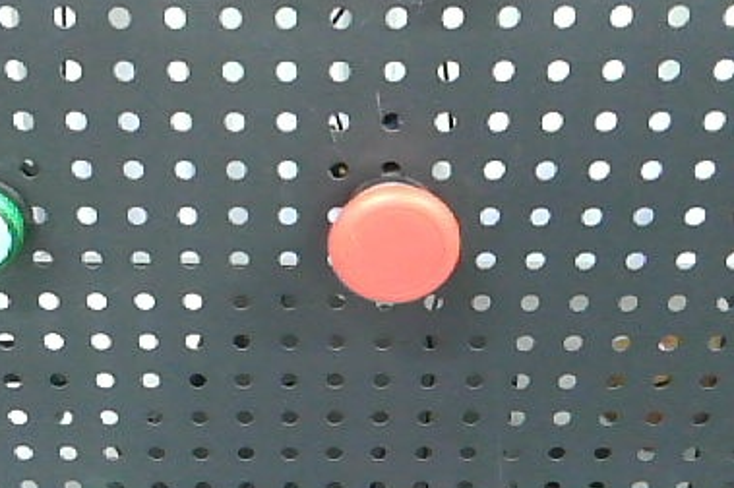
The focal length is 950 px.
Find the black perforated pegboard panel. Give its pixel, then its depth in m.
(653, 419), 0.334 m
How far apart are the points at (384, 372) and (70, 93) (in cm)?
13.7
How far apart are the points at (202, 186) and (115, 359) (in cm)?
7.1
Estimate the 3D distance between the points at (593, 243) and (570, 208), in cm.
1.5
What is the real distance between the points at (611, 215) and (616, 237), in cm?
0.8
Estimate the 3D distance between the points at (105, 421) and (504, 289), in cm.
14.6
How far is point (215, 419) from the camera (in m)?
0.33
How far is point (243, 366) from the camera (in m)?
0.32
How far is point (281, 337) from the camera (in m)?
0.32
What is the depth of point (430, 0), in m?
0.27
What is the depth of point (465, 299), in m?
0.31
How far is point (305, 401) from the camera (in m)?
0.33
